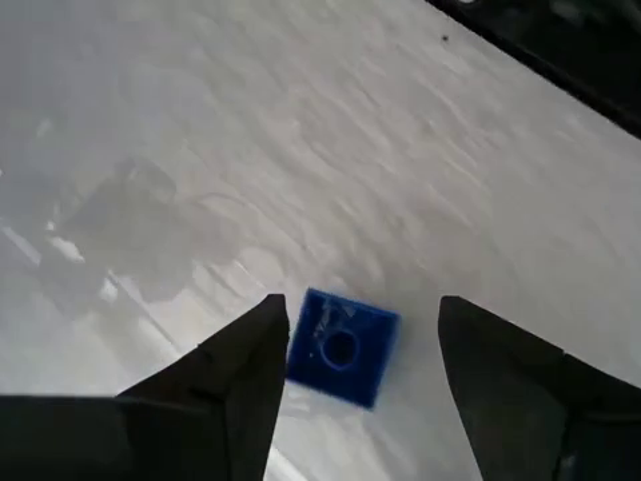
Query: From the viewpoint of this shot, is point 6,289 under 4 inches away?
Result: No
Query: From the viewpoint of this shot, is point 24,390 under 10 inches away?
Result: Yes
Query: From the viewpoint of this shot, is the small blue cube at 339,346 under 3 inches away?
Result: No
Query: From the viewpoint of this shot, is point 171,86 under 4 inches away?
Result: No
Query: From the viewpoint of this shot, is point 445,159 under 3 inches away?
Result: No
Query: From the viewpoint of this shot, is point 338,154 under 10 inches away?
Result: Yes
